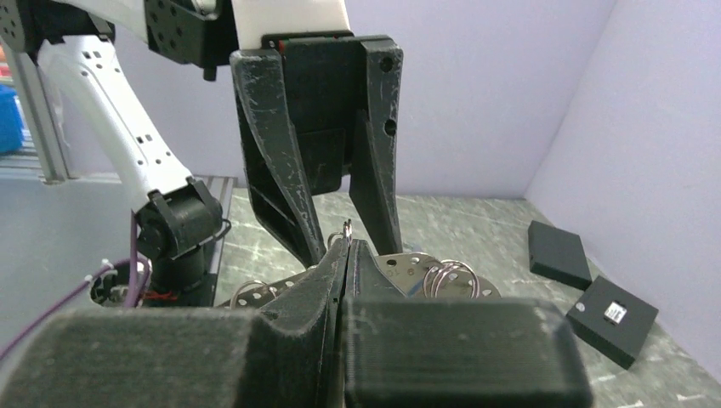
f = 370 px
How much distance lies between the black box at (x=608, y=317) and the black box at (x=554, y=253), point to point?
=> 15.0 cm
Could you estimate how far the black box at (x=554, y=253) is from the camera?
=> 69.4 cm
